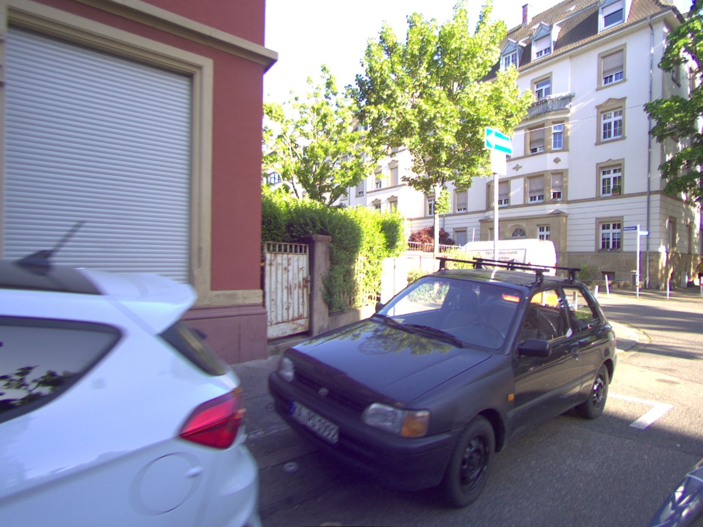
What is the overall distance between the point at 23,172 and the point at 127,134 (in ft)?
3.59

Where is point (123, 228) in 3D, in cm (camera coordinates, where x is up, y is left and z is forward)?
(39, 260, 495)

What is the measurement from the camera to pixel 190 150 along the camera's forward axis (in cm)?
541

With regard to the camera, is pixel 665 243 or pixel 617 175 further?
pixel 617 175

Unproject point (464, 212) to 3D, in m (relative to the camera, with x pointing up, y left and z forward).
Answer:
(3.91, -9.02, 35.00)

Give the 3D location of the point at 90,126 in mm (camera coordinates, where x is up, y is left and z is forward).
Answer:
(1430, 2836, 4702)

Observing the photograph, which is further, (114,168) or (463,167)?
(463,167)

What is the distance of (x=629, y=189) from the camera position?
24.4 metres

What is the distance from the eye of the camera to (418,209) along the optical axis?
3983cm

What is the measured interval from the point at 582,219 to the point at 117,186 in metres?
27.6

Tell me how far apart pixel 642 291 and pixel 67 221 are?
21376 mm

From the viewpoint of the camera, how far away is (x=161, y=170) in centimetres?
520

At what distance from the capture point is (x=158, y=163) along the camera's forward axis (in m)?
5.18

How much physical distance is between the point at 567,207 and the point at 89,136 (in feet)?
92.1

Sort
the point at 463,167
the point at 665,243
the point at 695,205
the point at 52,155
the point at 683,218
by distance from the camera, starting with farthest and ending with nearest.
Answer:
1. the point at 695,205
2. the point at 683,218
3. the point at 665,243
4. the point at 463,167
5. the point at 52,155

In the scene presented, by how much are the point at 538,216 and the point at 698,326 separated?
19556 mm

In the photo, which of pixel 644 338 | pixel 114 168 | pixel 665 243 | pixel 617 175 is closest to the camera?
pixel 114 168

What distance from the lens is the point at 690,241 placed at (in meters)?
27.5

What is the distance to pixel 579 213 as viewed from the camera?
88.3 ft

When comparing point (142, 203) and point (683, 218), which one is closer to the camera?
point (142, 203)

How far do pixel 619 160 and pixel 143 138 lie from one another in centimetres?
2696

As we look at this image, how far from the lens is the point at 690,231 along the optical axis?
27.6 metres

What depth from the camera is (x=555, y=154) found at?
90.9 ft
